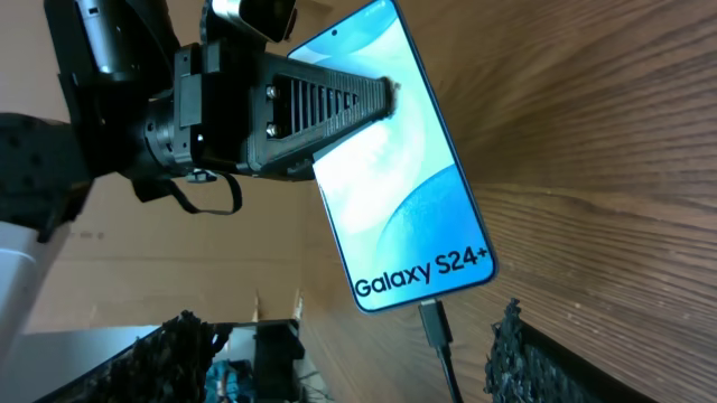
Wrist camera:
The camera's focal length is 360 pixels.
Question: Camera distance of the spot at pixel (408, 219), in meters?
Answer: around 0.176 meters

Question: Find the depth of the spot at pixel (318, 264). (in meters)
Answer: around 0.809 meters

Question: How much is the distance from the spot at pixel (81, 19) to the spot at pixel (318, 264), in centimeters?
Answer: around 64.8 centimeters

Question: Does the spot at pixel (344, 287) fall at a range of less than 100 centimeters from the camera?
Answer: yes

